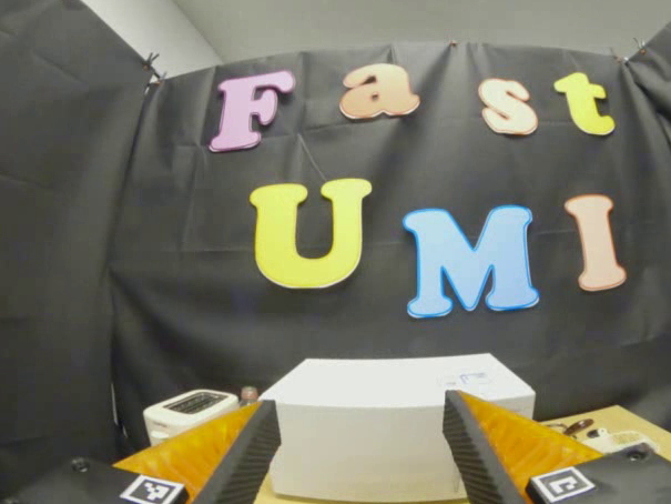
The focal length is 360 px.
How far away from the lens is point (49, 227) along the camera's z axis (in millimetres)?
783

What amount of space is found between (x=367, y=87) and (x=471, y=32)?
180.5cm

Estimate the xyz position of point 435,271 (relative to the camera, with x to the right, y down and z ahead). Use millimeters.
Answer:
(267, 61, 922)

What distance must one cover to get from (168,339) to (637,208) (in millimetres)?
1578

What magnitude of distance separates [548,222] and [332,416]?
848 millimetres

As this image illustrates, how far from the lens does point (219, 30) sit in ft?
7.174

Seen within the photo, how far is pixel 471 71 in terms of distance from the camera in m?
1.018

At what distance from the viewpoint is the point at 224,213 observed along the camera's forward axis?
1.036 meters

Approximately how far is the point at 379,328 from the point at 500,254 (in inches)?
15.92

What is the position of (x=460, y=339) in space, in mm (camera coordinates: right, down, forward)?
(333, 268, 883)

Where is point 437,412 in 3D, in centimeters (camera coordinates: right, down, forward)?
(15.0, 27.6, 46.9)

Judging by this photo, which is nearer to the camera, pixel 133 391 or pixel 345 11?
pixel 133 391

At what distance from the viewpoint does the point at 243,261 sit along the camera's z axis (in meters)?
0.982

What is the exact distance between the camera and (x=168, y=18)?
175.3 centimetres

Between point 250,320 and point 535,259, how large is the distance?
82.6 cm

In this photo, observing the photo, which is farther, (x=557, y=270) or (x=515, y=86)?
(x=515, y=86)

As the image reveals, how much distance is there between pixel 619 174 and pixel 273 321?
1241 millimetres

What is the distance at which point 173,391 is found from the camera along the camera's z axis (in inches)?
37.59

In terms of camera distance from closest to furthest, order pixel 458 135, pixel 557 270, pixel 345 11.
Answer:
1. pixel 557 270
2. pixel 458 135
3. pixel 345 11

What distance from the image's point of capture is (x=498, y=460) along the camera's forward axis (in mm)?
89

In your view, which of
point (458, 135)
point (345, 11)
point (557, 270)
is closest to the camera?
point (557, 270)

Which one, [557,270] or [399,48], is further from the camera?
[399,48]

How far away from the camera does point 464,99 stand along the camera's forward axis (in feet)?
3.301
